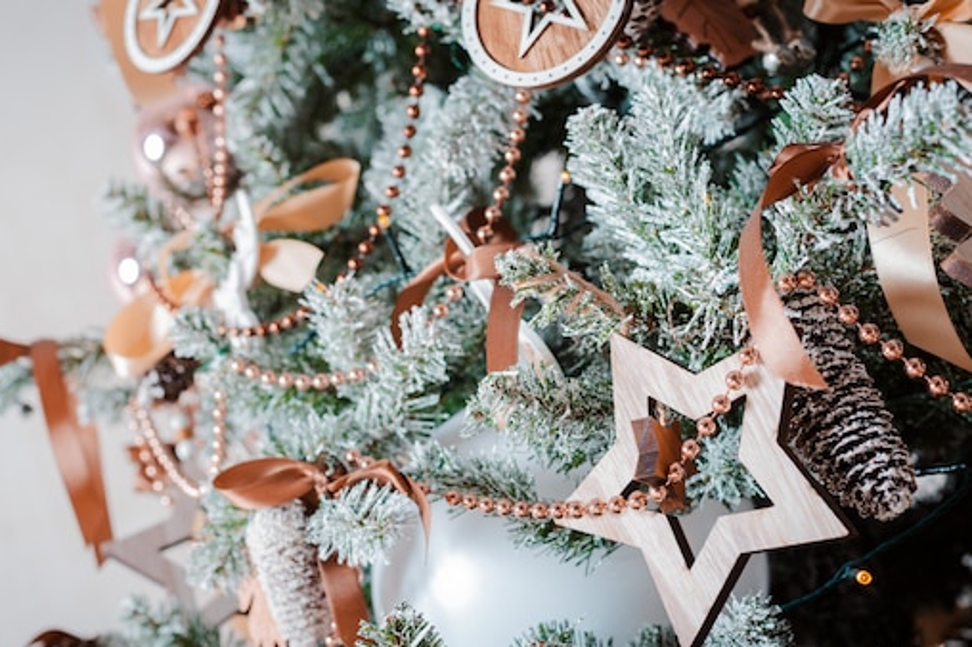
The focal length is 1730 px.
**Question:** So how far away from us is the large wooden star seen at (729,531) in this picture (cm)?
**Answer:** around 61.3 centimetres

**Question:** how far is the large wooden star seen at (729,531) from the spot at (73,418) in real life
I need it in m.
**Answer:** around 0.405 metres

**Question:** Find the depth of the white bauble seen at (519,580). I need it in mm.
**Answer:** around 692 millimetres

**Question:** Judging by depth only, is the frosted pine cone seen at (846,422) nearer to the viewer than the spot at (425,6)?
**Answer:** yes

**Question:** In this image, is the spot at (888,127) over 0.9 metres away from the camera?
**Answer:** no

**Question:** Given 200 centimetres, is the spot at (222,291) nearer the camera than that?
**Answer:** yes

